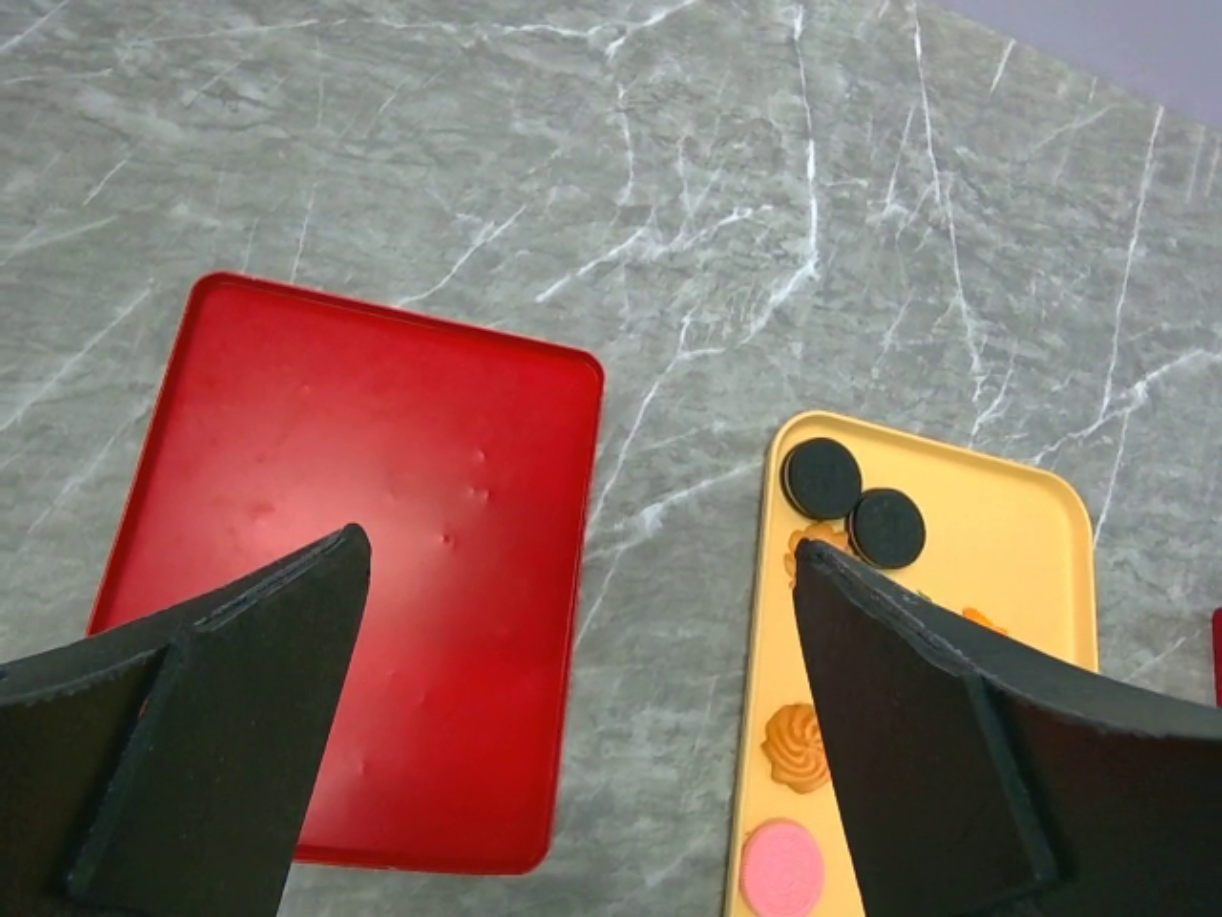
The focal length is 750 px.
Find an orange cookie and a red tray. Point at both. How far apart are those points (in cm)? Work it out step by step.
Orange cookie: pixel (795, 753), depth ~ 36.7 cm
Red tray: pixel (316, 411), depth ~ 35.2 cm
Difference in the image plane ~ 28.5 cm
Depth difference = 36.7 - 35.2 = 1.5 cm
Straight-line distance = sqrt(difference in the image plane**2 + depth difference**2) = sqrt(28.5**2 + 1.5**2) = 28.5 cm
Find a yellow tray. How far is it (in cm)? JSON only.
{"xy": [1007, 549], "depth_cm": 44.5}
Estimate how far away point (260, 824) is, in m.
0.105
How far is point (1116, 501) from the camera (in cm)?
48.4
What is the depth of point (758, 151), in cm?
47.0
